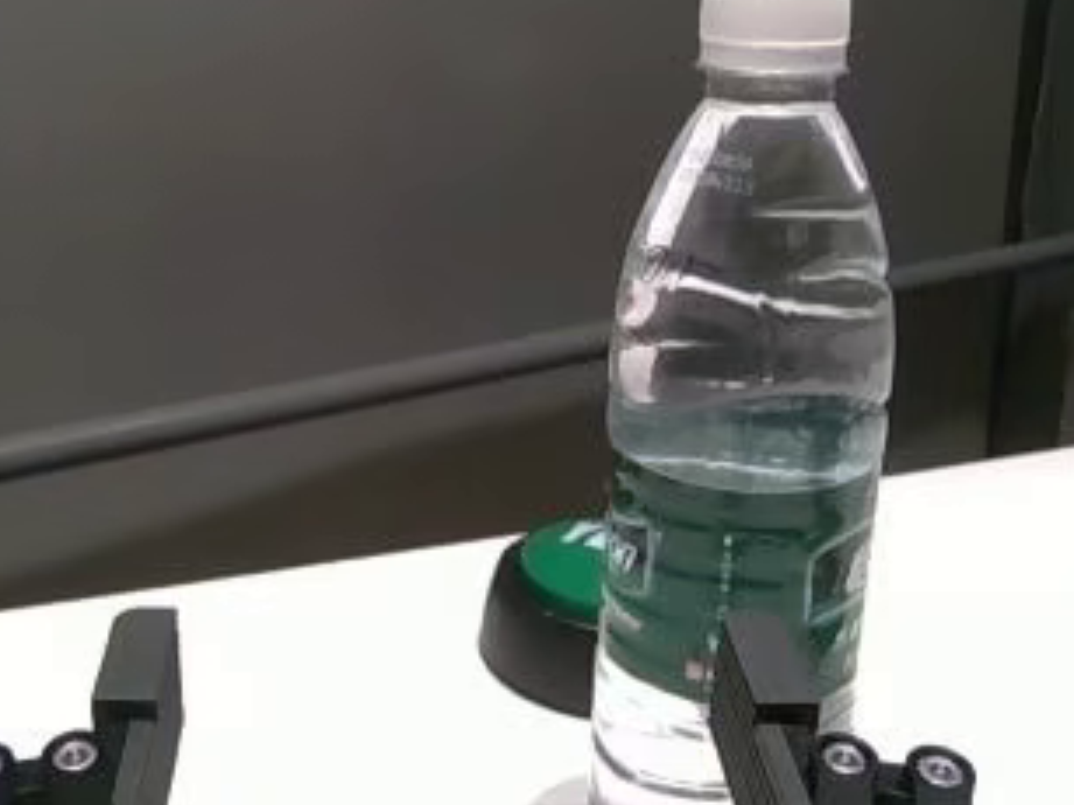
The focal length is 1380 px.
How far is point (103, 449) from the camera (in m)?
0.717
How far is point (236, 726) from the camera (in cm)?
40.0
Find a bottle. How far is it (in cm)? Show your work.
Position in the image: (750, 365)
Edge pixels: (613, 443), (877, 474)
Span in pixels = sqrt((877 - 613)^2 + (474 - 443)^2) = 266 px
True span ≈ 5.6 cm
Depth = focal length * true span / span in pixels = 1380 * 5.6 / 266 = 29.1 cm
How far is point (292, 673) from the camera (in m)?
0.428
